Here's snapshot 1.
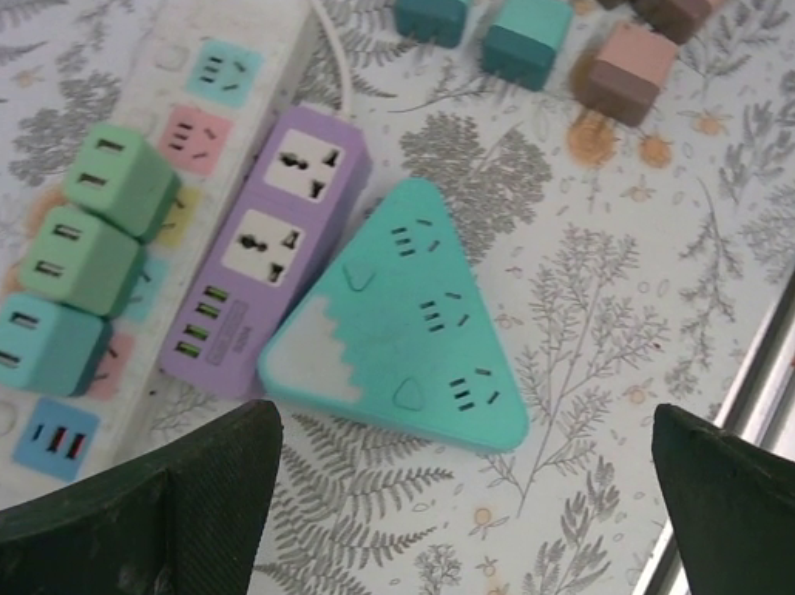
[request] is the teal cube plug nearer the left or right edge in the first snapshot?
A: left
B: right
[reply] B: right
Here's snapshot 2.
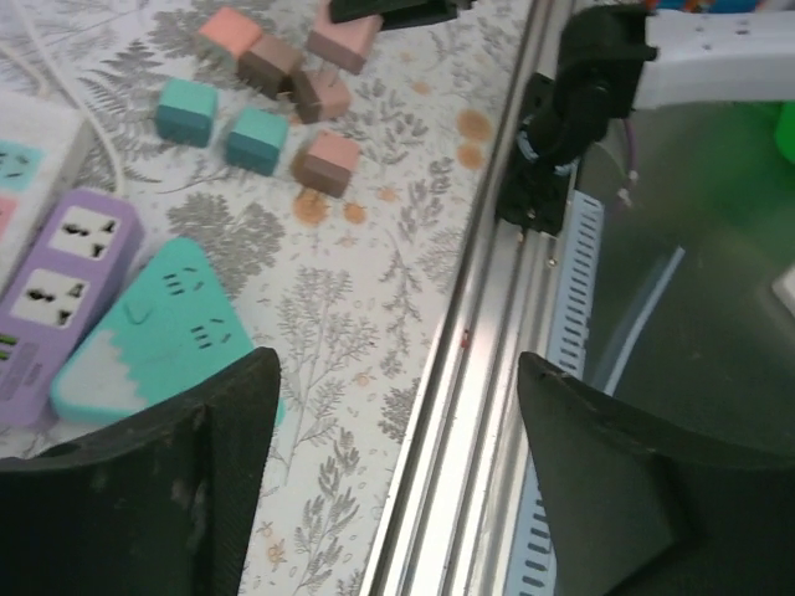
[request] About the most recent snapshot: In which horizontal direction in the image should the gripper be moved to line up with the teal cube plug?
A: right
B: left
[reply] B: left
